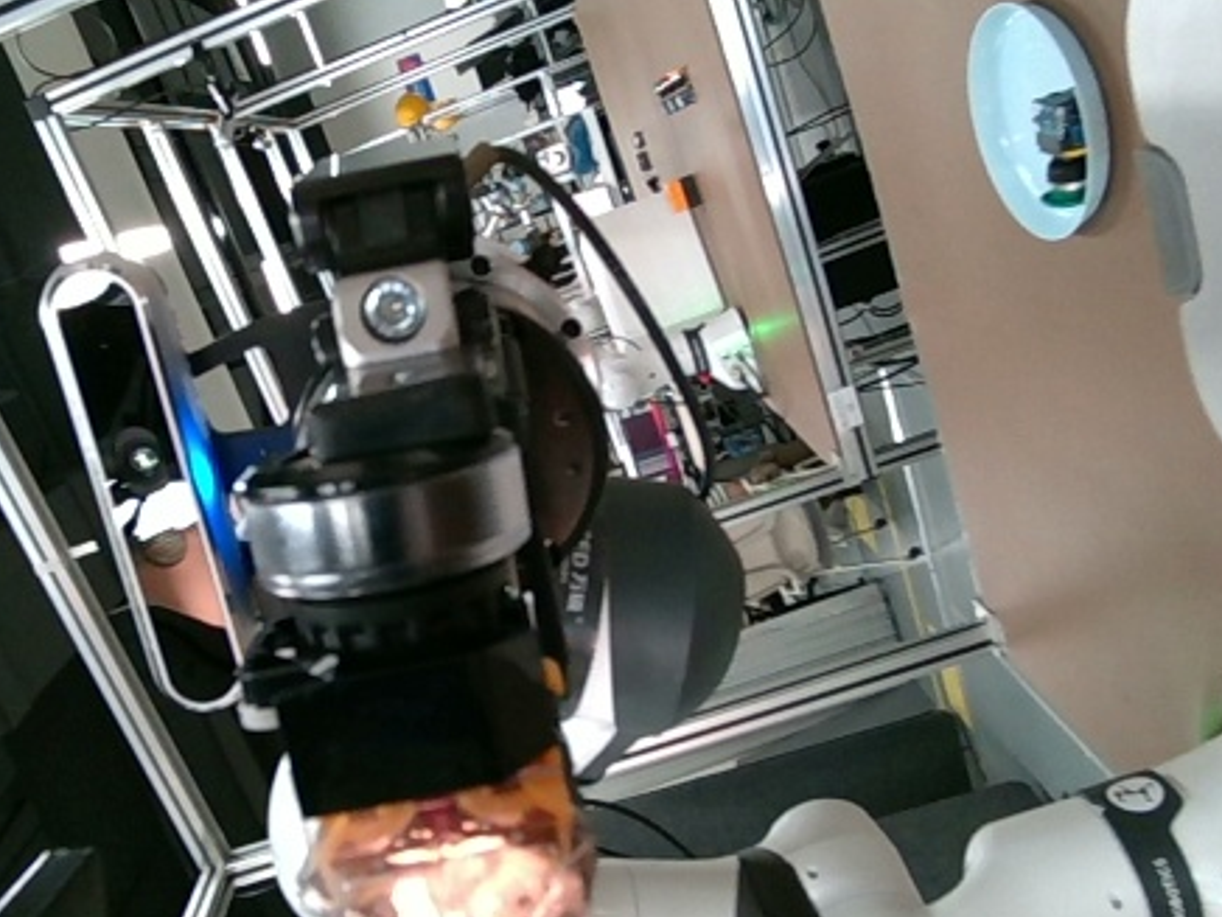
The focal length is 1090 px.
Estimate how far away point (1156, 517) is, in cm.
86.7
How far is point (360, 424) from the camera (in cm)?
15.6
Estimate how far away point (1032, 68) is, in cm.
77.4
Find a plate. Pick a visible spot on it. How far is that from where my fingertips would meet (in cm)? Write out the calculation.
Where the fingertips would meet: pixel (428, 884), depth ≈ 16.4 cm
Plate: pixel (1027, 57), depth ≈ 77.3 cm
Ahead = object depth - fingertip depth = 77.3 - 16.4 = 60.9 cm
Right of the fingertips ≈ 39.0 cm
Down from the fingertips ≈ -37.0 cm
Straight-line distance = √(ahead² + right² + down²) = √(60.9² + 39.0² + (-37.0)²) = 81.2 cm
